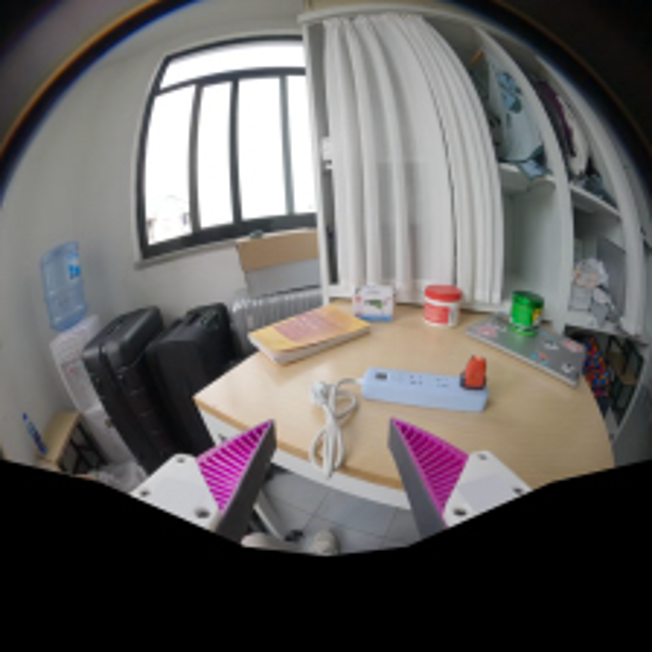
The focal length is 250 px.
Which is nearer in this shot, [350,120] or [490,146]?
[490,146]

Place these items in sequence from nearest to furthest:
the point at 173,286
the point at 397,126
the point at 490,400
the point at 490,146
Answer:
the point at 490,400
the point at 490,146
the point at 397,126
the point at 173,286

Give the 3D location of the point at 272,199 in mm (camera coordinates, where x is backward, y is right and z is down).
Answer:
(-1265, -301, -696)

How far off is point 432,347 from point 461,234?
306 millimetres

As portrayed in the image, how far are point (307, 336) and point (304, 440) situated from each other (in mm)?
275

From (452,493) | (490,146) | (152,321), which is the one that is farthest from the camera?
(152,321)

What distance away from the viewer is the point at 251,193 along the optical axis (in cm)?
121.4

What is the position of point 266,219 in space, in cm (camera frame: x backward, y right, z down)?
(-126.4, -32.4, -56.8)

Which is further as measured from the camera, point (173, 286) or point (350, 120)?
point (173, 286)

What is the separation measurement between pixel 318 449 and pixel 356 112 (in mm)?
828

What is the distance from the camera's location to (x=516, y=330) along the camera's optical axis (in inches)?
18.67

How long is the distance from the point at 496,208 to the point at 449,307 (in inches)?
11.96

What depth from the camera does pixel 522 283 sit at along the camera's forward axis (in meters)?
0.783

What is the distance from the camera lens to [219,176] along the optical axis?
1.127 meters

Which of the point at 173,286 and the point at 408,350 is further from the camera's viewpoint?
the point at 173,286

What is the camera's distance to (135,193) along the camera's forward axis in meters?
0.877

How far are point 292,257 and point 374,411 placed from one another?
2.624 feet

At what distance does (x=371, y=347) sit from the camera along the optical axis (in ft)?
1.703

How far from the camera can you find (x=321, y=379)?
1.395ft

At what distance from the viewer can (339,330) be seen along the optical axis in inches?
21.95

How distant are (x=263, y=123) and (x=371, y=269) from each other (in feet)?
3.942

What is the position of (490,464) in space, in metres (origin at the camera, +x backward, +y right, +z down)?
(-0.080, 0.071, 0.060)

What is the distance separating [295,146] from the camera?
1197 mm
